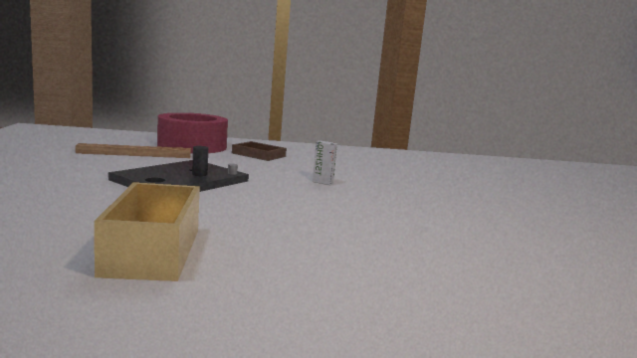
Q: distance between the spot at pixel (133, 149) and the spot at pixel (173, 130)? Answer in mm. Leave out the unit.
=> 72
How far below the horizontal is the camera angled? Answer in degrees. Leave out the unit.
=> 14
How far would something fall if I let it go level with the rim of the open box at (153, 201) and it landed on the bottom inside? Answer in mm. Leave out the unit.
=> 38
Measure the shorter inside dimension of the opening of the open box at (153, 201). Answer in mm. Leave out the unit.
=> 49
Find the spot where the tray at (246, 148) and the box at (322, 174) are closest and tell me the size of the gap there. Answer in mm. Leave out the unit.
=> 122
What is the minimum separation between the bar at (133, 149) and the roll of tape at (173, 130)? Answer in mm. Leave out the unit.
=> 16
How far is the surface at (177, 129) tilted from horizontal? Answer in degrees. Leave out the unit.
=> 90
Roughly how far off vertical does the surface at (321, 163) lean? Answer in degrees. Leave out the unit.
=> 0
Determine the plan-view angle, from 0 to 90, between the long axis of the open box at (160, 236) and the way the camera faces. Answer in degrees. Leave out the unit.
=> 6
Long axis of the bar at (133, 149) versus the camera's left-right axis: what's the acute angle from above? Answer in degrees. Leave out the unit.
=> 12
